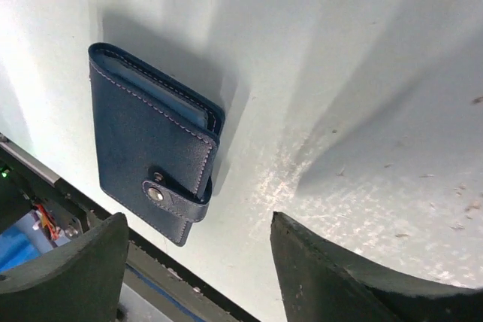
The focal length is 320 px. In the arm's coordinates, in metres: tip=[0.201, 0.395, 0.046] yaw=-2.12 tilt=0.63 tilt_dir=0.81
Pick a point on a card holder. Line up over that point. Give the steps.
Card holder: at (158, 123)
Where the gripper would land: (234, 180)
Error right in the picture ~ -0.031 m
Error up in the picture ~ 0.034 m
Picture right, in the arm's axes = (cos(yaw), sin(yaw)) = (cos(-2.12), sin(-2.12)) = (-0.522, -0.853)
Picture up, in the arm's axes = (-sin(yaw), cos(yaw)) = (0.853, -0.522)
Move = error right * picture right + error up * picture up = -0.031 * (-0.522, -0.853) + 0.034 * (0.853, -0.522) = (0.045, 0.009) m
New position = tip + move = (0.201, 0.395) + (0.045, 0.009) = (0.246, 0.404) m
Length of the move = sqrt(0.045**2 + 0.009**2) = 0.046 m
Lined up already (within 0.02 m)? 0.046 >= 0.02, so no
